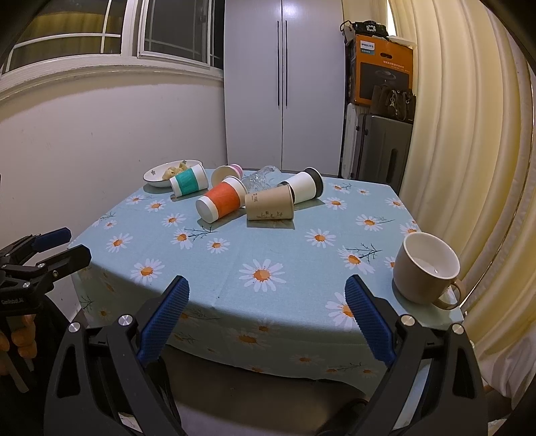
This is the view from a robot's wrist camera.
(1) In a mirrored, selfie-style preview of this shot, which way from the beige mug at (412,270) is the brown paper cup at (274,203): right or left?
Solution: right
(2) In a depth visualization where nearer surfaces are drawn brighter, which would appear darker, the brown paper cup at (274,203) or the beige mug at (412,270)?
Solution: the brown paper cup
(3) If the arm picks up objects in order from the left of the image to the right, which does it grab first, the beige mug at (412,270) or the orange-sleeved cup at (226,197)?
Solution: the orange-sleeved cup
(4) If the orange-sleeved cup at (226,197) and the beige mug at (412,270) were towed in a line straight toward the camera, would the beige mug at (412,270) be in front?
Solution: yes
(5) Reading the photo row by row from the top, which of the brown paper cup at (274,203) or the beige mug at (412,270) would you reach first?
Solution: the brown paper cup
